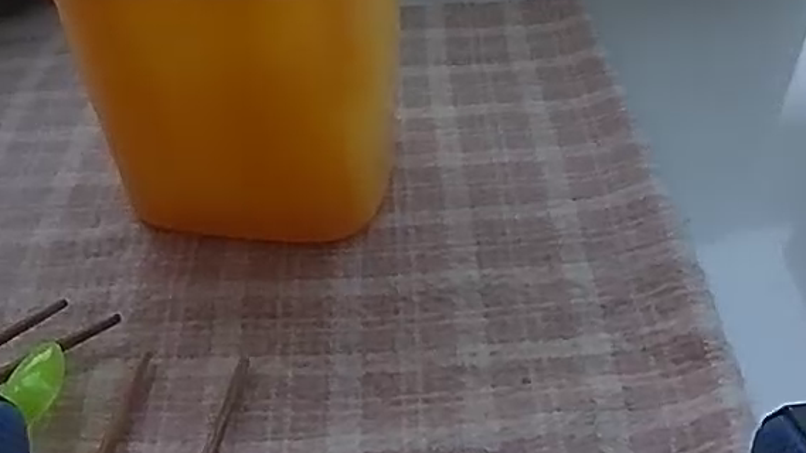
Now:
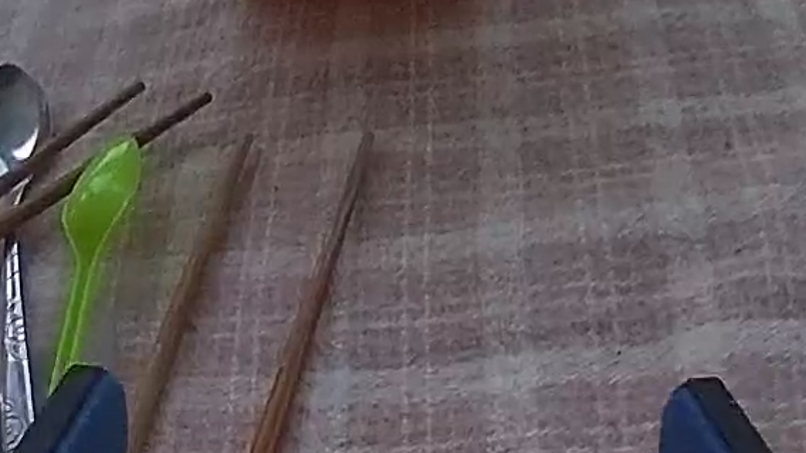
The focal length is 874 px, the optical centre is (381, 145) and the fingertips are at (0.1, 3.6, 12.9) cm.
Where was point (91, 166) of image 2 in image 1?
[22, 365]
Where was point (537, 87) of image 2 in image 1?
[378, 329]
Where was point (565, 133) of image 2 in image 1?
[397, 368]
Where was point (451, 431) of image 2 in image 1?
out of view
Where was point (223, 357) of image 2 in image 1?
out of view
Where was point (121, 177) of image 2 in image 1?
[47, 377]
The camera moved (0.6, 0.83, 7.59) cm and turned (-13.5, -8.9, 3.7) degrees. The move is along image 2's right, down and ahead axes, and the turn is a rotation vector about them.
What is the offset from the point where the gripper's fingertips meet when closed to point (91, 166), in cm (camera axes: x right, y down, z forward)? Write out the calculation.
In image 1: (22, 365)
Lens distortion: too large to triangulate
Depth ~ 26.0 cm
Right of the camera ~ -9.0 cm
Down from the camera ~ 0.6 cm
From the fingertips = (right, down, depth) - fingertips = (-9.0, 0.6, 26.0) - (0.1, 3.6, 12.9) = (-9.1, -3.0, 13.1) cm
Between the fingers? no
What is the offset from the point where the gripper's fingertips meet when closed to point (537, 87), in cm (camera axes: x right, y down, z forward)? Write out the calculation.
In image 1: (378, 329)
Lens distortion: too large to triangulate
Depth ~ 26.7 cm
Right of the camera = (x - centre x) * depth / focal length = (537 - 381) * 26.7 / 874 = 4.8 cm
Down from the camera = (y - centre y) * depth / focal length = (87 - 145) * 26.7 / 874 = -1.8 cm
From the fingertips = (right, down, depth) - fingertips = (4.8, -1.8, 26.7) - (0.1, 3.6, 12.9) = (4.7, -5.4, 13.8) cm
Between the fingers? no
